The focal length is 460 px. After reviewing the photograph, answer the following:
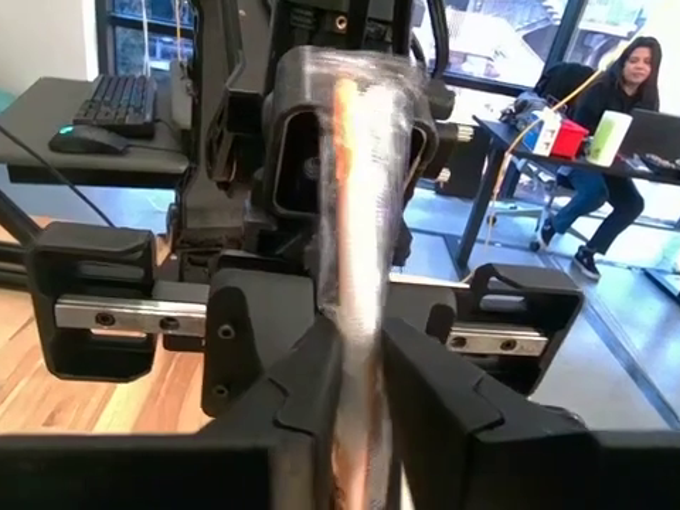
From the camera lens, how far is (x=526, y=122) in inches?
92.03

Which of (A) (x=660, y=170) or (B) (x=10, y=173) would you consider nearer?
(B) (x=10, y=173)

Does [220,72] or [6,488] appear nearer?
[6,488]

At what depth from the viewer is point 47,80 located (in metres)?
1.12

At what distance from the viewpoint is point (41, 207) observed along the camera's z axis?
2.403 ft

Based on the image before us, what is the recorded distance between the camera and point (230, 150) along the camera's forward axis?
0.26 metres

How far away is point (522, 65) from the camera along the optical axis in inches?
141.67

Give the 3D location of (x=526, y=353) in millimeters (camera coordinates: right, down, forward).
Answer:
(70, 37, 175)

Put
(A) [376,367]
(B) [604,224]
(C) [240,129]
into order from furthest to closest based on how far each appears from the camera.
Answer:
(B) [604,224] → (C) [240,129] → (A) [376,367]

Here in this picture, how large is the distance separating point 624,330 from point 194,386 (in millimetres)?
2834

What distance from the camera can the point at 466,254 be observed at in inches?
110.55

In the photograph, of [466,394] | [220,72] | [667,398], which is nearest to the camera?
[466,394]

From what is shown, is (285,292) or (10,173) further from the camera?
(10,173)

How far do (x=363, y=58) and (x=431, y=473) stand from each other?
0.12m

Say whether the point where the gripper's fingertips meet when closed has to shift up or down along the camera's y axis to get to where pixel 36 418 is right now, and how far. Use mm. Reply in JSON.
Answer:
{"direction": "down", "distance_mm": 128}

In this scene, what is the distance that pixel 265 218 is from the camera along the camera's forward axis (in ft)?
0.53

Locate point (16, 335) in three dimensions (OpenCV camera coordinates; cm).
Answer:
(-34.8, 8.6, 47.4)

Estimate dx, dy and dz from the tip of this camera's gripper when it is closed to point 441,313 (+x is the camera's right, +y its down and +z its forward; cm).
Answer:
(2.6, 0.0, 3.8)

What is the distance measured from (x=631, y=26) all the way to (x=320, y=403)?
14.358 feet

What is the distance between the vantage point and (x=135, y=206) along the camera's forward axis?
823mm

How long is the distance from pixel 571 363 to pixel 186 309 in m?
2.50

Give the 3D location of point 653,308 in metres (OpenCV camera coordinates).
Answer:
(2.000, 0.340, 2.983)

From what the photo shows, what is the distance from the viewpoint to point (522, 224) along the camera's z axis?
12.055 feet

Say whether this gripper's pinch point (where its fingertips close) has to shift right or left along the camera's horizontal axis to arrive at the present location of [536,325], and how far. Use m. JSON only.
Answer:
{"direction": "right", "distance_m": 0.068}

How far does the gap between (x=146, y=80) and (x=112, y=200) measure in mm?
532

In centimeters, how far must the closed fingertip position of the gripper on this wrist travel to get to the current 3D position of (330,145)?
4.8

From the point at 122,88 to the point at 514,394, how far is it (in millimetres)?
1233
